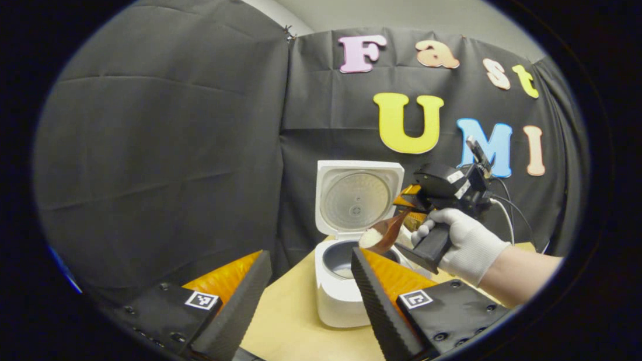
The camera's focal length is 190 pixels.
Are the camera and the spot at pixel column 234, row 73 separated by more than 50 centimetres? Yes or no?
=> yes
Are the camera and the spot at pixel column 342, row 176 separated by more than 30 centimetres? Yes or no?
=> yes
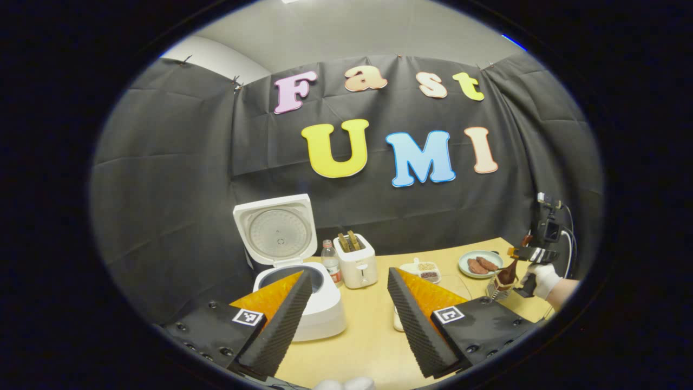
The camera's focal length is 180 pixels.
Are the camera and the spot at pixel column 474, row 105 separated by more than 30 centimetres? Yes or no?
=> yes
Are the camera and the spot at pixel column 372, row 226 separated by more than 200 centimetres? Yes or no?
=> no
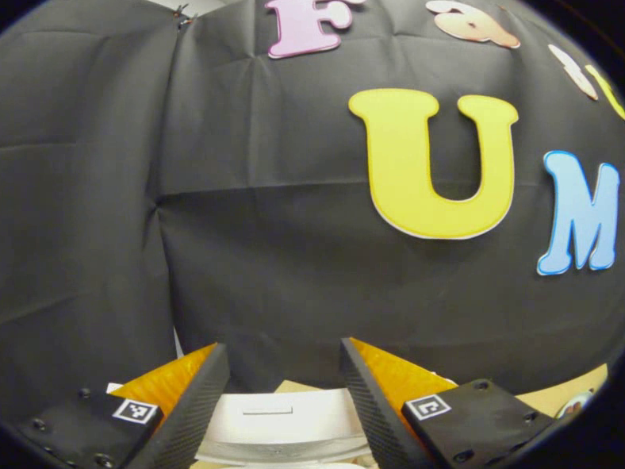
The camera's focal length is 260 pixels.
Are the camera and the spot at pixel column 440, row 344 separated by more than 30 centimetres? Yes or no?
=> yes
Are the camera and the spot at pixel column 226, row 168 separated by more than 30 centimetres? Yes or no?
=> yes
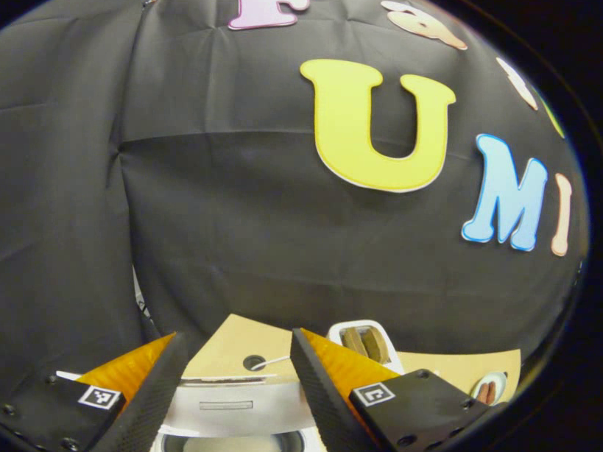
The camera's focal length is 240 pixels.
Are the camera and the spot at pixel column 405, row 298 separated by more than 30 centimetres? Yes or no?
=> yes
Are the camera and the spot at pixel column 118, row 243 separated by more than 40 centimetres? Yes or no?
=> yes
